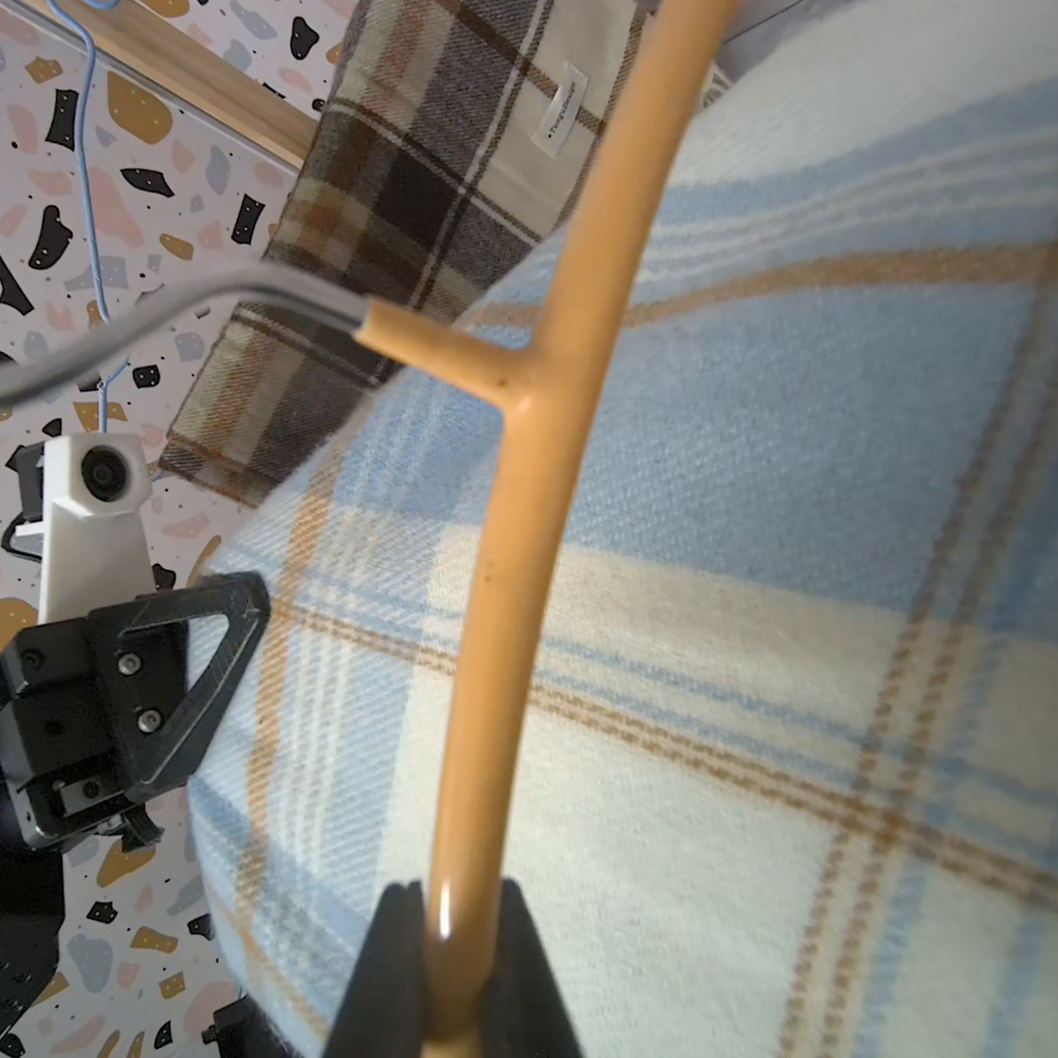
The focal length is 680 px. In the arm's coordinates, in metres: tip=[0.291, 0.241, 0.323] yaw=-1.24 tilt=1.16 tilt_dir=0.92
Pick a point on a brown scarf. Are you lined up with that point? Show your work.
Brown scarf: at (442, 140)
Where the gripper would land, going straight down: (674, 903)
Error right in the picture ≈ -0.158 m
Error up in the picture ≈ 0.384 m
Picture right, in the arm's axes = (cos(yaw), sin(yaw)) = (cos(-1.24), sin(-1.24)) = (0.325, -0.946)
Picture up, in the arm's axes = (-sin(yaw), cos(yaw)) = (0.946, 0.325)
Move = error right * picture right + error up * picture up = -0.158 * (0.325, -0.946) + 0.384 * (0.946, 0.325) = (0.312, 0.274) m
New position = tip + move = (0.291, 0.241) + (0.312, 0.274) = (0.603, 0.515) m
Distance to move = sqrt(0.312^2 + 0.274^2) = 0.415 m
Lined up (within 0.02 m)? 0.415 >= 0.02, so no
